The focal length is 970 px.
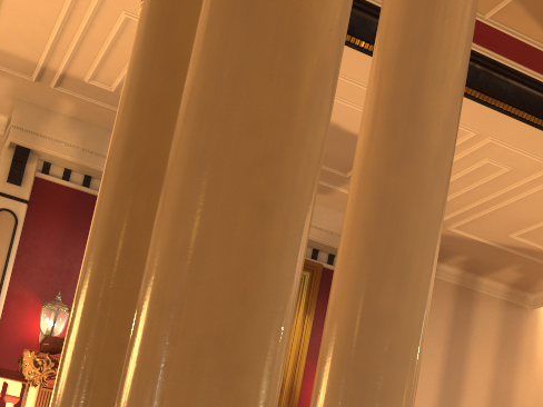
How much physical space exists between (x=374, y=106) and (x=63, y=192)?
27.1 ft

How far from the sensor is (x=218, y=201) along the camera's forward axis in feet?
6.96

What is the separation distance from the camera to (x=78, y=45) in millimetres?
9616

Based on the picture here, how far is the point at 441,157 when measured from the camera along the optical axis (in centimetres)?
340

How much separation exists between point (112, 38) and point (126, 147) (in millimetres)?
6489

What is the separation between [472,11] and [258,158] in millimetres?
1754

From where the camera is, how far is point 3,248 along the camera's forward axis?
423 inches

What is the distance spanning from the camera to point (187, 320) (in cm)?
203

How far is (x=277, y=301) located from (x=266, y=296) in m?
0.04

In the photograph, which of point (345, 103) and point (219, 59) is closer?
point (219, 59)

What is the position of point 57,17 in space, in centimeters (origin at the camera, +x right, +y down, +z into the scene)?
(-189, -158, 923)

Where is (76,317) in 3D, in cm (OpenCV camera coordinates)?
(-57, 33, 288)

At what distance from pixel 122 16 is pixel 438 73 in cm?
589

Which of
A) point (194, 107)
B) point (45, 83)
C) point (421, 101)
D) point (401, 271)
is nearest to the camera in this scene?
point (194, 107)

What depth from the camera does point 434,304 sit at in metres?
13.1

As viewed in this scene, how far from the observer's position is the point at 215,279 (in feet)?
6.75

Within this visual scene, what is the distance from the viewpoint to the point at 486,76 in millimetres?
8250

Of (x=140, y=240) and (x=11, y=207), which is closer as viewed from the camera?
(x=140, y=240)

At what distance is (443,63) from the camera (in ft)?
11.4

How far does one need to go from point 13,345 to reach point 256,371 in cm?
908

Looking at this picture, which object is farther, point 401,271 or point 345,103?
point 345,103

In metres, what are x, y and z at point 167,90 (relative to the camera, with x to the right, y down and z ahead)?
(-0.31, -0.33, 3.06)

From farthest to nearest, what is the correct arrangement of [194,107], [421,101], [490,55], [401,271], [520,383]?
[520,383] → [490,55] → [421,101] → [401,271] → [194,107]
